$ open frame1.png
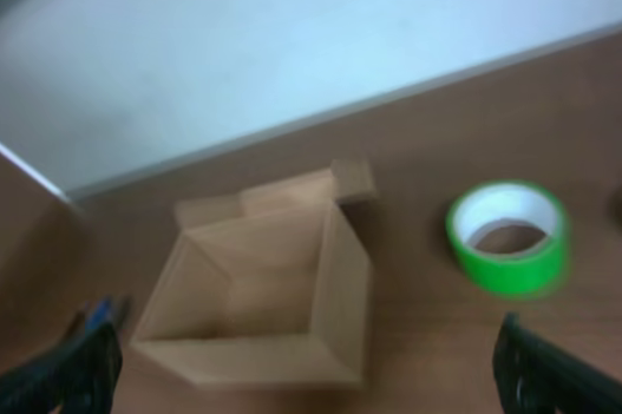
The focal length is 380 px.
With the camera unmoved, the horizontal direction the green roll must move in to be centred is left.
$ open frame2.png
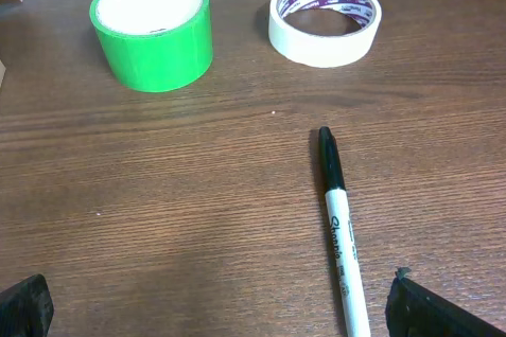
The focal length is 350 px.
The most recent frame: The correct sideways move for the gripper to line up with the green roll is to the left.
